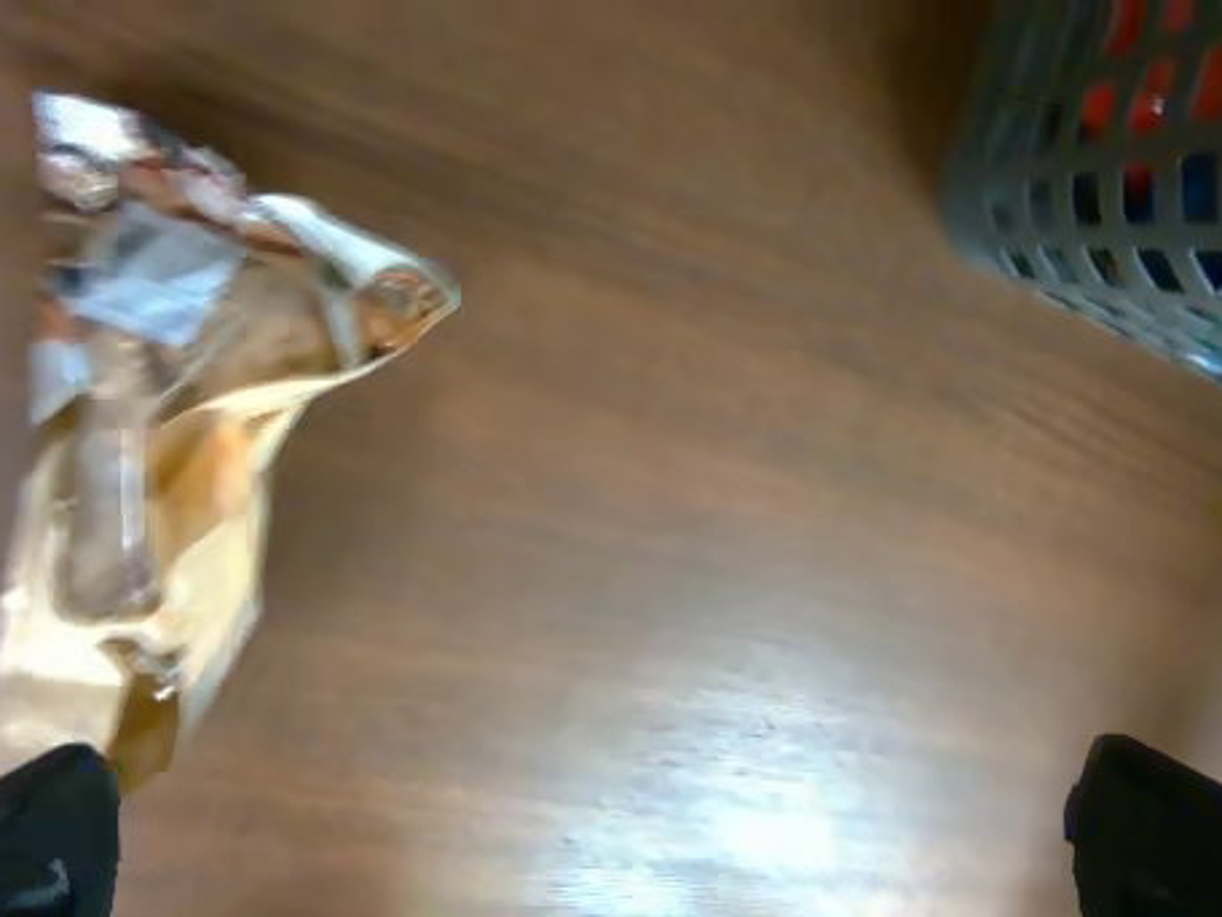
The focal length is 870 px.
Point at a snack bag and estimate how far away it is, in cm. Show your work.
Pixel: (151, 483)
Edge pixels: (171, 761), (248, 186)
Apparent size = sqrt((248 - 171)**2 + (761 - 186)**2) = 580 px
Actual size ~ 18.2 cm
Depth = focal length * actual size / apparent size = 870 * 18.2 / 580 = 27.3 cm
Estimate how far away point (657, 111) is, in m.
0.34
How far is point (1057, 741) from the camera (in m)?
0.50
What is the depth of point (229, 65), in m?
0.29
